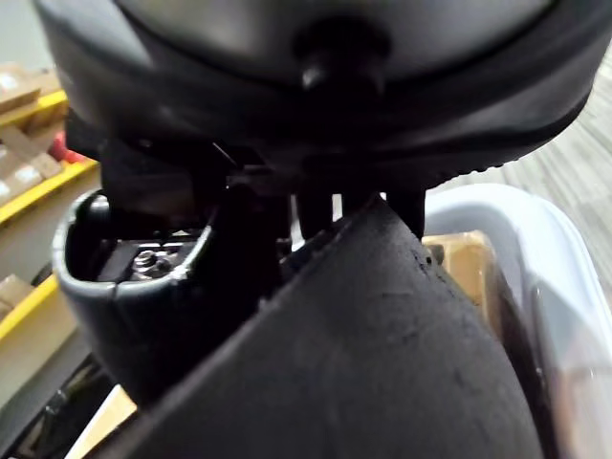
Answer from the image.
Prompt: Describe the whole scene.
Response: Large black parts fill most of the close-up view, including a dark angled piece in the foreground. Behind them on the right is a white plastic bin with a tan item in it, resting near a grey wood-look floor. On the left are blurry shelves with yellow edges holding brown boxes.

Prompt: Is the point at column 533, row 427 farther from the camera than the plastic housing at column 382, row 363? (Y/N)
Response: Y.

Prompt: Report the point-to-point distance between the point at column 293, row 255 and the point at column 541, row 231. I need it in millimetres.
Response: 157

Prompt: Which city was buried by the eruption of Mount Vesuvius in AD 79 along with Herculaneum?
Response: Pompeii was buried along with Herculaneum.

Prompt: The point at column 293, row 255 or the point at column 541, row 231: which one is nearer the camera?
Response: point at column 293, row 255

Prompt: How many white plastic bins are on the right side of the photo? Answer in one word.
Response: One

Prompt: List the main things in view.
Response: Black gripper parts, white bin, tan item, yellow-edged shelves, brown boxes, grey floor

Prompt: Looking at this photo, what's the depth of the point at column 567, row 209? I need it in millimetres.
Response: 749

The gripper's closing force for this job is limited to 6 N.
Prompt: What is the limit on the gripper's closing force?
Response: The closing force is limited to 6 N.

